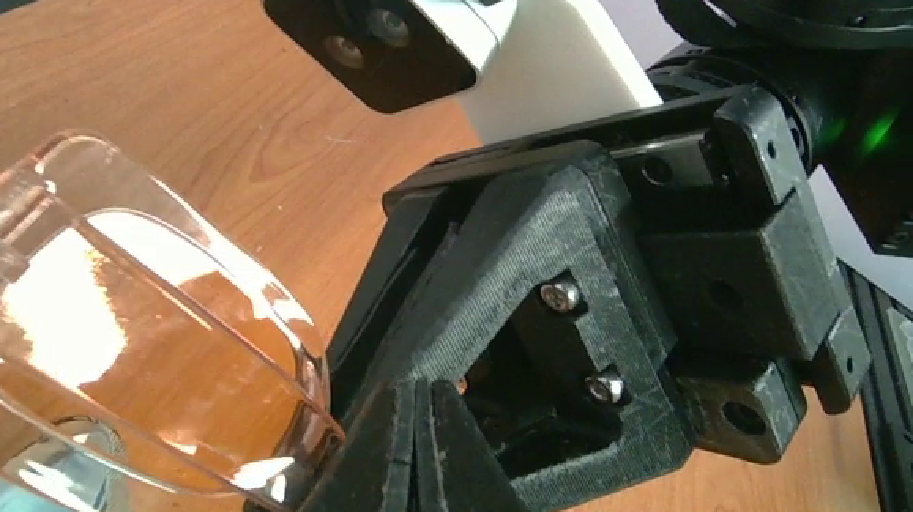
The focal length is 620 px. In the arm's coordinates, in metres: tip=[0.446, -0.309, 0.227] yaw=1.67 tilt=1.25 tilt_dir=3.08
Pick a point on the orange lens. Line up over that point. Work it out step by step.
Orange lens: at (141, 350)
Spot straight below the gripper: (411, 419)
Gap right in the picture ~ -0.041 m
Gap up in the picture ~ 0.002 m
Picture right, in the arm's axes = (cos(yaw), sin(yaw)) = (cos(1.67), sin(1.67)) = (-0.099, 0.995)
Picture up, in the arm's axes = (-sin(yaw), cos(yaw)) = (-0.995, -0.099)
Move = gap right * picture right + gap up * picture up = -0.041 * (-0.099, 0.995) + 0.002 * (-0.995, -0.099) = (0.002, -0.041) m
New position = tip + move = (0.446, -0.309) + (0.002, -0.041) = (0.448, -0.350) m
Length of the move = sqrt(0.002**2 + (-0.041)**2) = 0.041 m
Lined up to begin with (within 0.02 m)? 0.041 >= 0.02, so no
